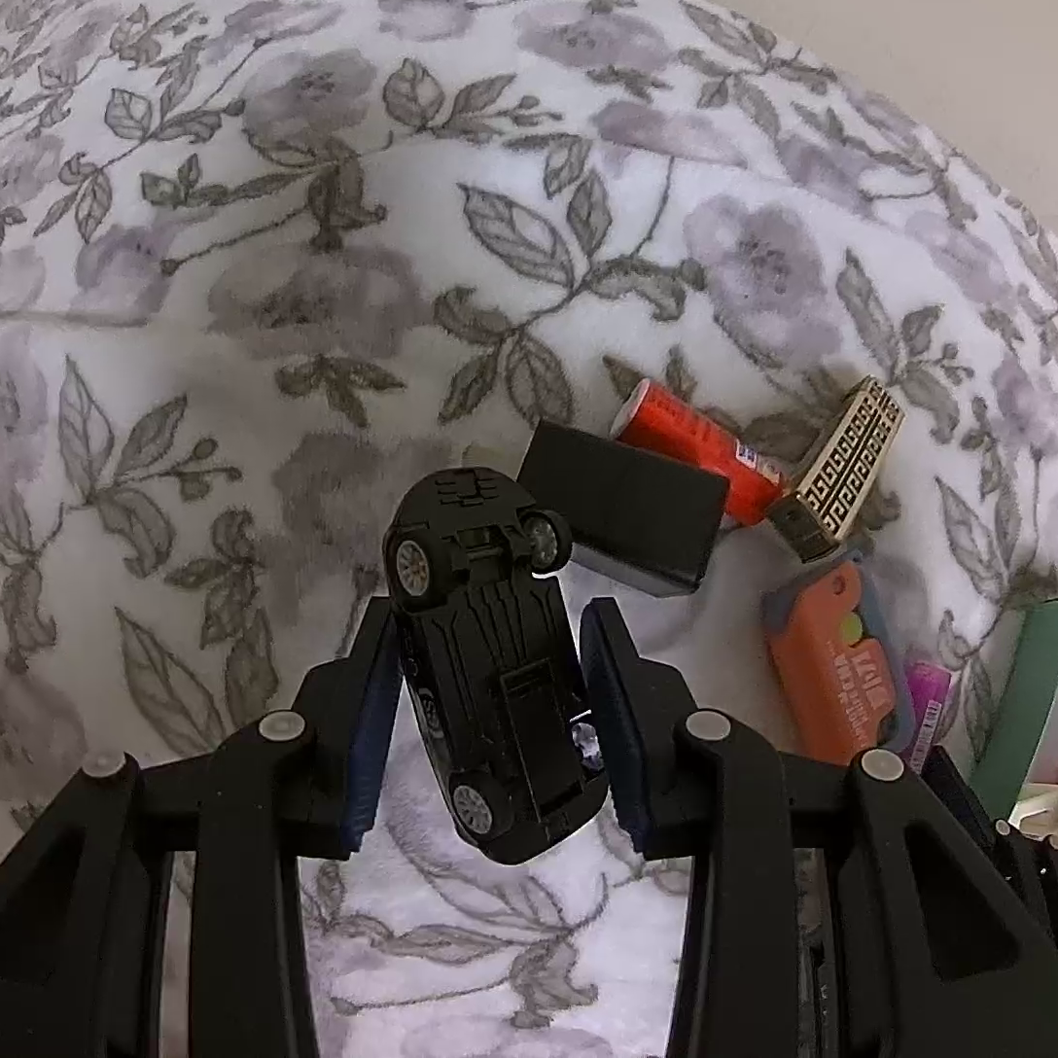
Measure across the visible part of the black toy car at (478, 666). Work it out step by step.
Physical size ≈ 3.2 cm
Edge pixels: (406, 680), (576, 649)
Size in the image = √((576 − 406)² + (680 − 649)²) = 173 px
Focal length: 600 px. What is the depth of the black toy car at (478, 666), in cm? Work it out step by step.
Distance = focal length × physical size / size in the image = 600 × 3.2 / 173 = 11.1 cm
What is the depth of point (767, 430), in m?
0.187
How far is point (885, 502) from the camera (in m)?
0.181
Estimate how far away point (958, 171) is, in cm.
23.0
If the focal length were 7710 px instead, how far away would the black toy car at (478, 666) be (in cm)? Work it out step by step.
Distance = focal length × physical size / size in the image = 7710 × 3.2 / 173 = 142.6 cm
